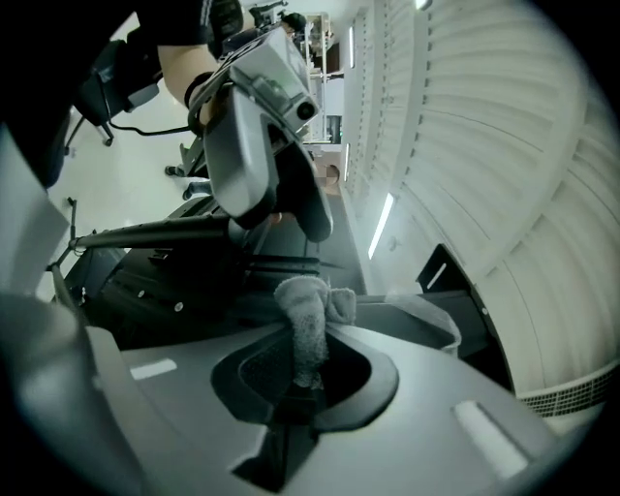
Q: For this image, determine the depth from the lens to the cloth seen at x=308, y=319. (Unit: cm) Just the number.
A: 9.3
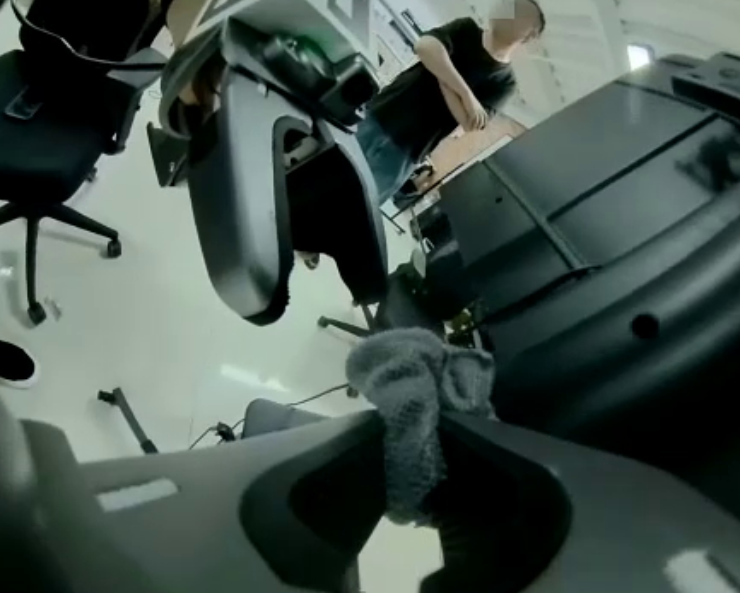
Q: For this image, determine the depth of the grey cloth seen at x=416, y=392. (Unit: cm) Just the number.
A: 9.9
